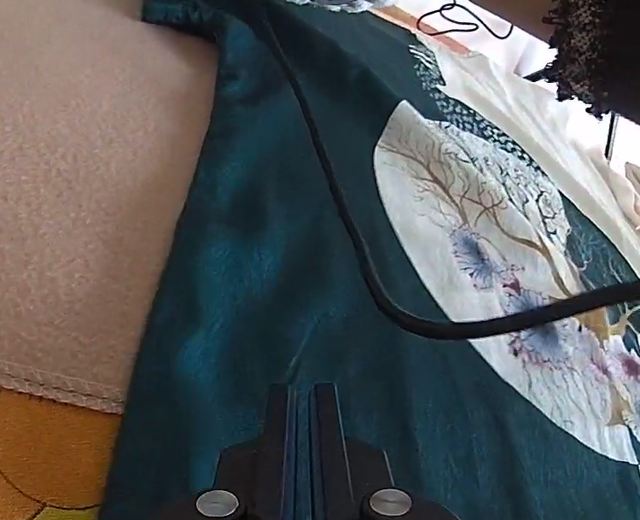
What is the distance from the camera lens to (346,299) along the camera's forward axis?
19.1 cm

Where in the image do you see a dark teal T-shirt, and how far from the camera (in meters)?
(278, 226), 0.200 meters

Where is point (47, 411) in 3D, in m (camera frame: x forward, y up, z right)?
(0.117, -0.039, -0.069)

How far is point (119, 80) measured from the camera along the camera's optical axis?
0.225m

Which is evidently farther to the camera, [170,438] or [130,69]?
[130,69]

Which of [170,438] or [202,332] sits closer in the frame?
[170,438]

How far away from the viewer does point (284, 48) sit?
30.5 cm

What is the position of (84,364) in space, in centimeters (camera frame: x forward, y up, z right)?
(13.0, -2.8, -6.4)

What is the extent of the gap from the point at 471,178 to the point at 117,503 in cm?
24.9

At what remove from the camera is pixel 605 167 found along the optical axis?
1.860ft

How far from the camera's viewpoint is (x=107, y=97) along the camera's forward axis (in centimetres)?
21.2

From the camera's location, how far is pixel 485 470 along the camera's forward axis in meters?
0.166

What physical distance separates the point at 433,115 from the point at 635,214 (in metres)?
0.286

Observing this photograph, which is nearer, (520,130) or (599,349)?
(599,349)

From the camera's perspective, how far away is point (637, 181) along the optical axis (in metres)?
0.597

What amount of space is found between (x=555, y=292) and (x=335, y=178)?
139 mm

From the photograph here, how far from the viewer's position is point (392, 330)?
19.1 centimetres

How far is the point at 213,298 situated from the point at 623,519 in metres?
0.196
